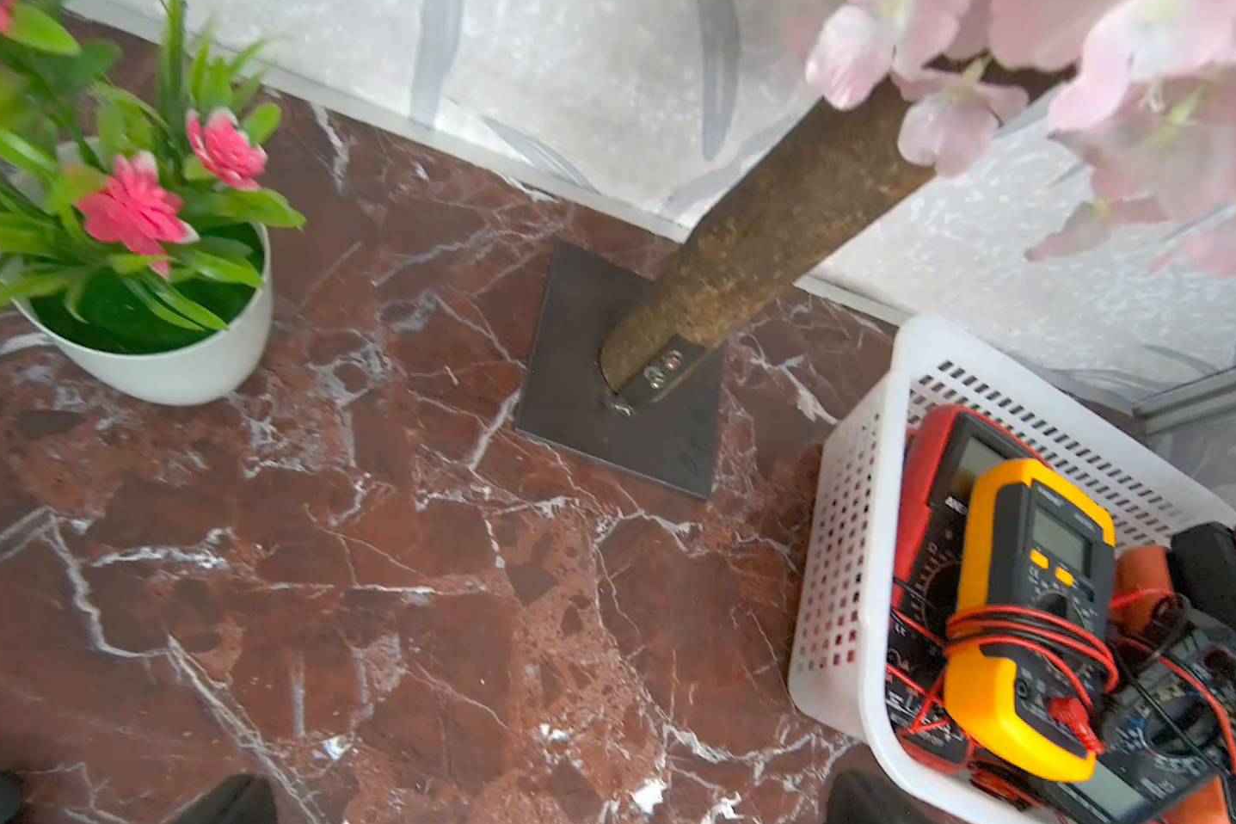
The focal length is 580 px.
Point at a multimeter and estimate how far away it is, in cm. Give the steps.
Position in the image: (1037, 562)
Edge pixels: (1013, 765), (1059, 475)
Apparent size = sqrt((1059 - 1013)^2 + (765 - 475)^2) = 294 px
Physical size ≈ 14.4 cm
Depth = focal length * physical size / apparent size = 580 * 14.4 / 294 = 28.4 cm
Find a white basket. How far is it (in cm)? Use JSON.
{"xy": [848, 544], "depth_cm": 34.9}
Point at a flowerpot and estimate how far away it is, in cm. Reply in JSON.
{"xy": [188, 376], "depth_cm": 25.5}
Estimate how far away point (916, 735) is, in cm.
31.2
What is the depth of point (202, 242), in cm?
20.8
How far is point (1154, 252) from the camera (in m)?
0.474
